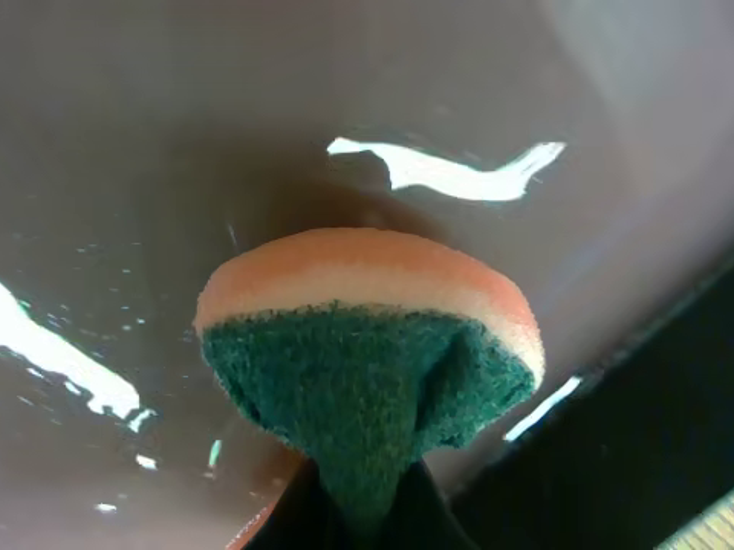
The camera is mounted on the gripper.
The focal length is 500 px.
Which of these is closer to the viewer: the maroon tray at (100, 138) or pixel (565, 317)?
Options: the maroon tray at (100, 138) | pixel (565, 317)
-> the maroon tray at (100, 138)
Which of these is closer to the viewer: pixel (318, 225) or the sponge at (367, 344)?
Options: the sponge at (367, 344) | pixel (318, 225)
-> the sponge at (367, 344)
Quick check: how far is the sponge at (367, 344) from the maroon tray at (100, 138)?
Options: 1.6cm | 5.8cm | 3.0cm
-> 5.8cm
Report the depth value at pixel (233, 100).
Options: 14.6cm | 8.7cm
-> 8.7cm
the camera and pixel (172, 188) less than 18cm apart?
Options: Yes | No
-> Yes
